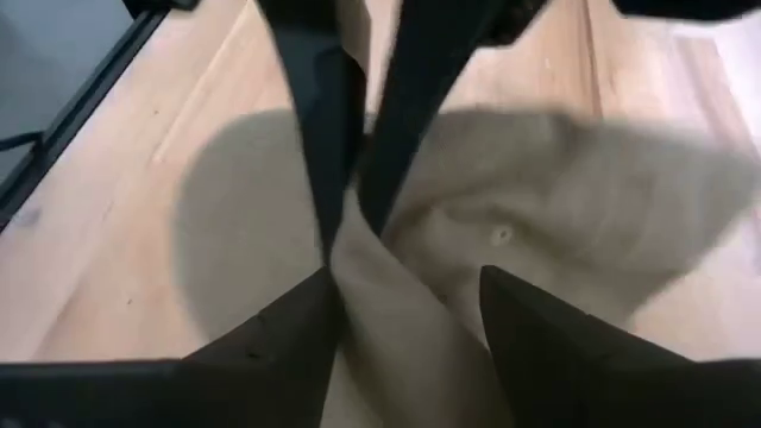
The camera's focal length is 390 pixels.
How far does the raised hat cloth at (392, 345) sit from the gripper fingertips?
The fingertips are 2.2cm from the raised hat cloth at (392, 345).
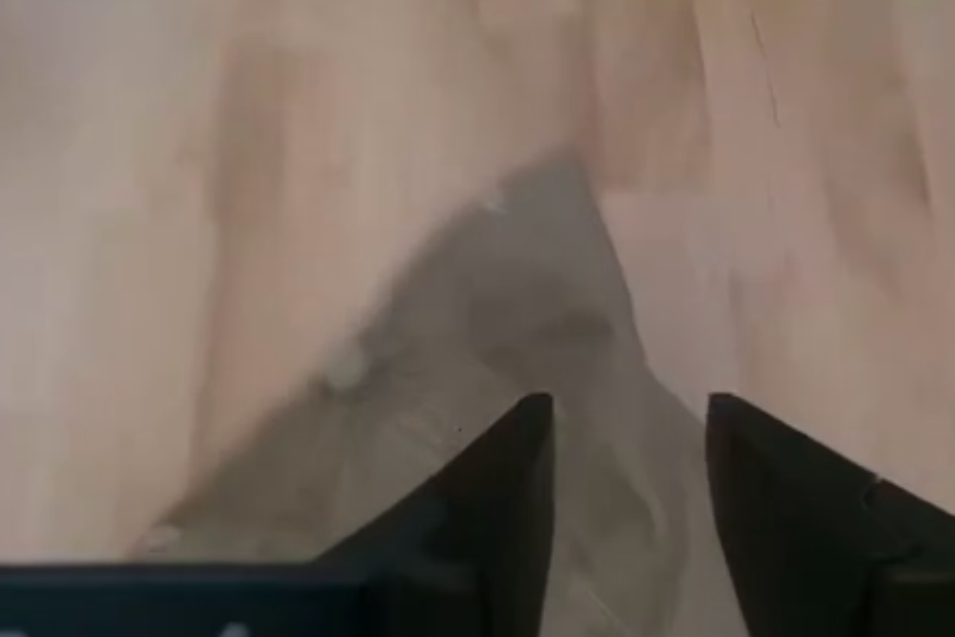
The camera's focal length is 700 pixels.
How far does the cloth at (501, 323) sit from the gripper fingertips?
The fingertips are 15.0cm from the cloth at (501, 323).
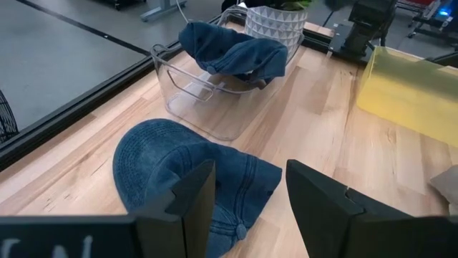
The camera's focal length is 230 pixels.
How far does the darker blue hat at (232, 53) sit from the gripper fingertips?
The fingertips are 25.9cm from the darker blue hat at (232, 53).
